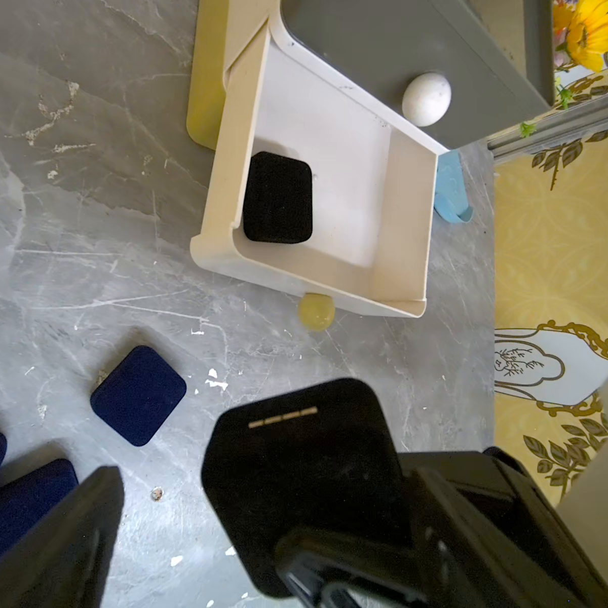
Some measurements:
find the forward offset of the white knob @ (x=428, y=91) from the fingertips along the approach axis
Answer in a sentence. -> To be level with the white knob @ (x=428, y=91), the gripper must still advance 18.9 centimeters.
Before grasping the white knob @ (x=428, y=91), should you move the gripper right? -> Yes.
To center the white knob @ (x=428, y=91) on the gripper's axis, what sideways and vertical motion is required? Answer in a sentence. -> In gripper coordinates, pointing the fingers straight at the white knob @ (x=428, y=91) calls for a shift of 11.1 centimeters to the right and 9.8 centimeters up.
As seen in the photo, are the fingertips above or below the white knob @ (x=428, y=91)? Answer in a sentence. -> The fingertips appear below the white knob @ (x=428, y=91) in the photo.
